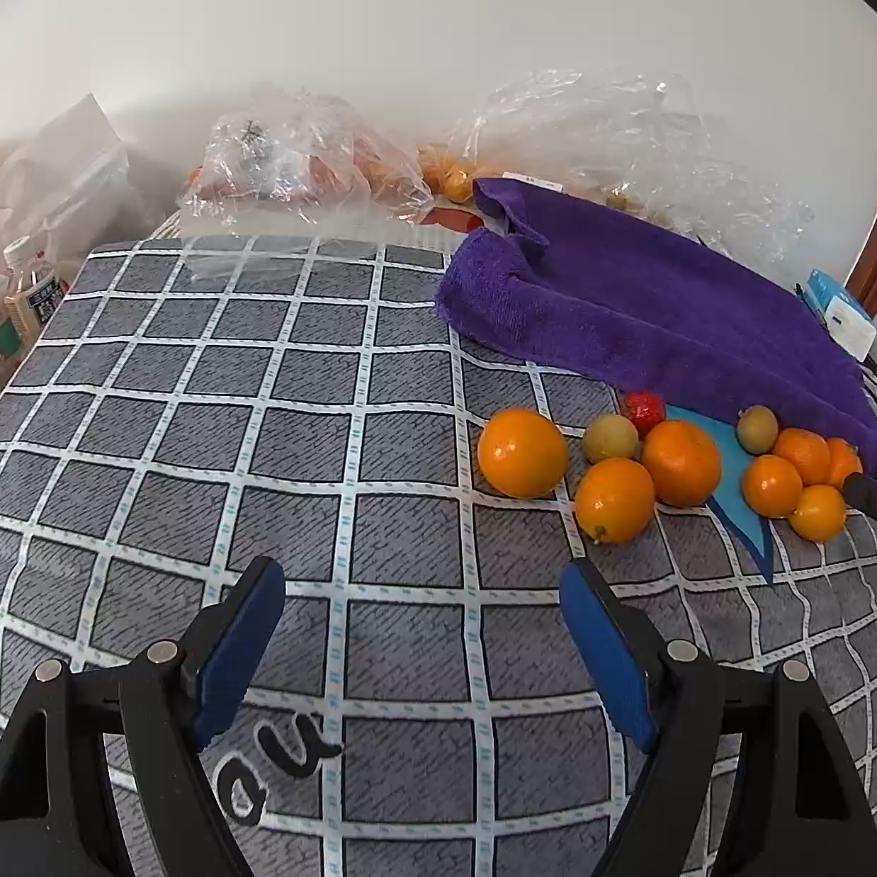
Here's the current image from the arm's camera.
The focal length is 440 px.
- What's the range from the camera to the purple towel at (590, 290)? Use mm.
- ~271 mm
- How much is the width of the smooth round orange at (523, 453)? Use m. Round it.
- ~0.03 m
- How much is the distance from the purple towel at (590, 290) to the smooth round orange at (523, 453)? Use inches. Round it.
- ~7 in
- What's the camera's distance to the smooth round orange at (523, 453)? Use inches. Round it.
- ~6 in
